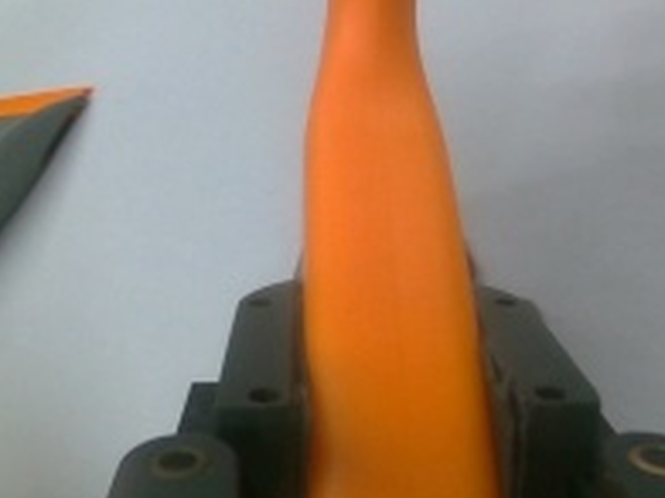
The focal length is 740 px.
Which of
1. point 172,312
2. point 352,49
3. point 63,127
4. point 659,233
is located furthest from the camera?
point 63,127

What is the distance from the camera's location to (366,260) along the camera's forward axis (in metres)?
0.088

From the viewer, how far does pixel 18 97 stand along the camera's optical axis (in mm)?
316

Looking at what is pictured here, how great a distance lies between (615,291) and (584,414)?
0.251 ft

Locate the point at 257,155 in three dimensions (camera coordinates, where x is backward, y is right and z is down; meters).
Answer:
(-0.220, -0.022, -0.027)

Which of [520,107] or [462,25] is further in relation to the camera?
[462,25]

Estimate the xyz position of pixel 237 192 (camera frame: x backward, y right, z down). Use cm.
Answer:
(-21.5, -2.8, -1.6)

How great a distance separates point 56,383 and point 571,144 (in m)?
0.152

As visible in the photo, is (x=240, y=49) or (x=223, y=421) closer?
(x=223, y=421)

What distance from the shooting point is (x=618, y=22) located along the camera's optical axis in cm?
18.0

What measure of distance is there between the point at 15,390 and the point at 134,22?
16.0 cm

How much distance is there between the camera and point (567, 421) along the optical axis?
0.239ft

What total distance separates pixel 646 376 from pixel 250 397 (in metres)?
0.085

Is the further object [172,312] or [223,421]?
[172,312]

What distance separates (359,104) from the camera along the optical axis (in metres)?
0.096

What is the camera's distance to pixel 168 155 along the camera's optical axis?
243 mm

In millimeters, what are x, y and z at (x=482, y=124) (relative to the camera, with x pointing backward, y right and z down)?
(-183, 36, -30)

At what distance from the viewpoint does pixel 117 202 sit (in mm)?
243

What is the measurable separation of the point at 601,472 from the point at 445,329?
24 mm

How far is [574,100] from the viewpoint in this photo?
0.567 feet

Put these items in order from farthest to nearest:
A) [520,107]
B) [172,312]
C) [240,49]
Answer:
[240,49], [172,312], [520,107]

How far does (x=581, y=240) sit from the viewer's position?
153 mm

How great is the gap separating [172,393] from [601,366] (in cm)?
10.4
